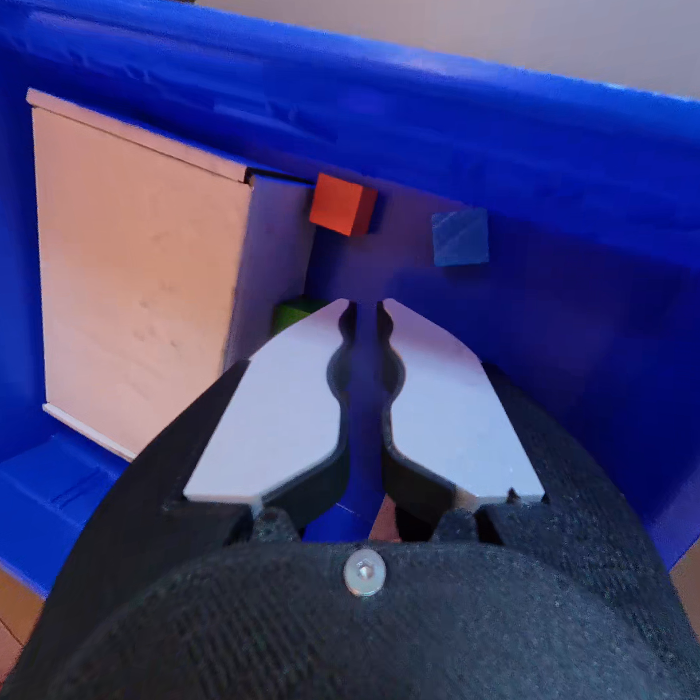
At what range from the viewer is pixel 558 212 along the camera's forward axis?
4.11 inches

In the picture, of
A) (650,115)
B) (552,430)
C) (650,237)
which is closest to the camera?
(650,115)

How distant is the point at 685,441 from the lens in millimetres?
105

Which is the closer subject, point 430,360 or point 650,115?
point 650,115

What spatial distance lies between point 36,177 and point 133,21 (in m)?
0.13

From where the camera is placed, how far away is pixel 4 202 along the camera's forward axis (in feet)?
0.53

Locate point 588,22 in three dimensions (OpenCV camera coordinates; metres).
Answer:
(0.082, -0.113, 0.112)

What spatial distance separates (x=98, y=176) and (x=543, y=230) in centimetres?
17.7

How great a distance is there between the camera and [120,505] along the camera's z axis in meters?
0.07

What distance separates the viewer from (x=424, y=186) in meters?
0.13

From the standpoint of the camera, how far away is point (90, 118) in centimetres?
13.3

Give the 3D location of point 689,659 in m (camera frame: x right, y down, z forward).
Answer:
(0.043, 0.039, 0.046)

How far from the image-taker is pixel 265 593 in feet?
0.17

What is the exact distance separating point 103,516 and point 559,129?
0.10 m

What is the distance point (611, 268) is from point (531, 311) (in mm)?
32

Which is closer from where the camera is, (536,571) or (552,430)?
(536,571)

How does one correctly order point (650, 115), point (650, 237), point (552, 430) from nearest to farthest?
point (650, 115)
point (552, 430)
point (650, 237)

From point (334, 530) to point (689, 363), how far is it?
7.20 inches

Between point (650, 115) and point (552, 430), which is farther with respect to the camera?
point (552, 430)

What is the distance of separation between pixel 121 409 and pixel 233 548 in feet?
0.52

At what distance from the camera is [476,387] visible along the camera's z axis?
0.285 feet

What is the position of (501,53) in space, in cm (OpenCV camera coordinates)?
(5.7, -11.1, 12.4)

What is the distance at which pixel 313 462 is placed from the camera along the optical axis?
0.07 metres
